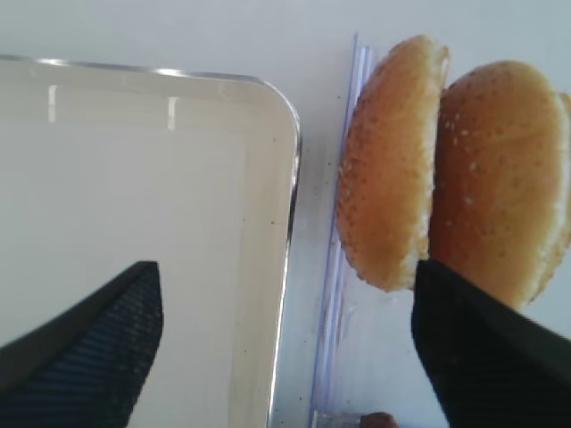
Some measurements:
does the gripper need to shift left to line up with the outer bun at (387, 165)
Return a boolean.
False
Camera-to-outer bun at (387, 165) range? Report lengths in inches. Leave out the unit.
5.2
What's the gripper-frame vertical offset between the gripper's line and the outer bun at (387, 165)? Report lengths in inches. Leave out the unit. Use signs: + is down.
-1.2
